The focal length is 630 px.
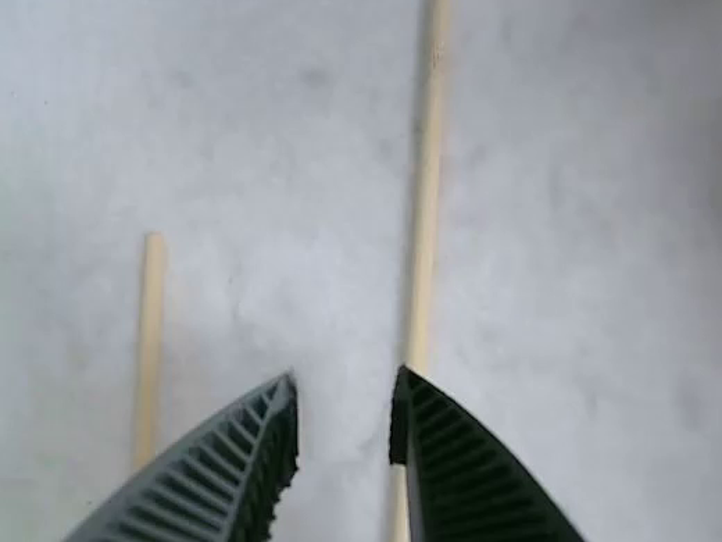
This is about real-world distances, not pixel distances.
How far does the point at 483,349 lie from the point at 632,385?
3.4 cm

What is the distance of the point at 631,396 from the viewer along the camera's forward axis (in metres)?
0.151

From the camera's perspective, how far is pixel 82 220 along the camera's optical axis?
17.0 cm

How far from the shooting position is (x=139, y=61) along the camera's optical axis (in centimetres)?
17.1

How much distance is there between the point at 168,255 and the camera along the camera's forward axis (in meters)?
0.166

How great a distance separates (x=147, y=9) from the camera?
17.1 cm

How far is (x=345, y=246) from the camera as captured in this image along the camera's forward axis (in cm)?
16.0

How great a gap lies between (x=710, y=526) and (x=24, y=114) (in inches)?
8.01

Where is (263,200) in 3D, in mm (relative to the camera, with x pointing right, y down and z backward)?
(-26, -18, -164)

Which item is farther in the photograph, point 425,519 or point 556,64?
point 556,64

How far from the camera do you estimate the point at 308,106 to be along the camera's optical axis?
164 mm

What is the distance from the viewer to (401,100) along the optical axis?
0.529 feet

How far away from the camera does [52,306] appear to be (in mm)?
170

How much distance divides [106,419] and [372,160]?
9.9cm

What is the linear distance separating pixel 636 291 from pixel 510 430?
44 mm

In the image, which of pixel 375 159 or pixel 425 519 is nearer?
pixel 425 519

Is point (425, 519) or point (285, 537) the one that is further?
point (285, 537)

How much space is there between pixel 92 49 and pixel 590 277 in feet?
0.477

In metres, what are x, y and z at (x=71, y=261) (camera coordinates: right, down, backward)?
(-0.080, -0.002, -0.170)

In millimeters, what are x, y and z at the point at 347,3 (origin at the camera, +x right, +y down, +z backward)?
(-3, -70, -164)

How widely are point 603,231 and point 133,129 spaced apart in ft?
0.406
